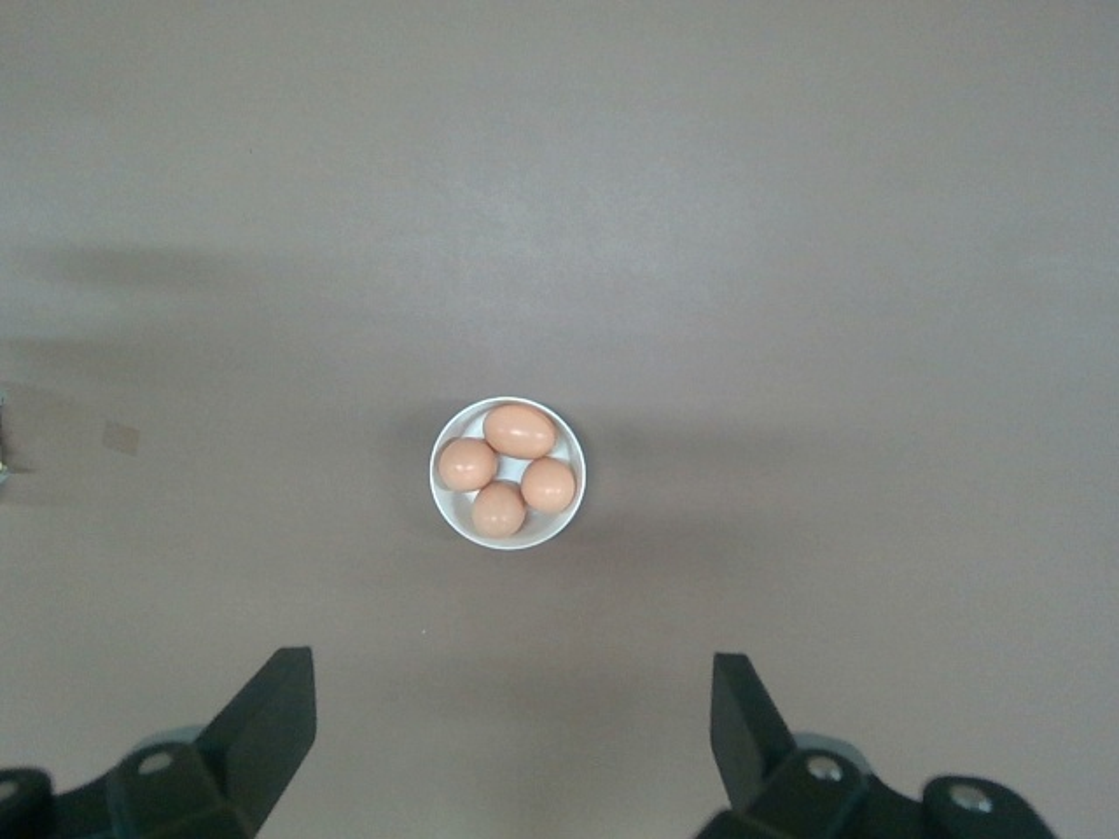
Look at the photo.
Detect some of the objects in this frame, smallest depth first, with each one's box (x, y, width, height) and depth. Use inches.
- brown egg: [437, 439, 61, 52], 20.2 in
- brown egg: [484, 404, 72, 56], 20.2 in
- brown egg: [521, 458, 56, 56], 20.3 in
- brown egg: [472, 481, 54, 57], 20.3 in
- white bowl: [428, 397, 158, 154], 20.9 in

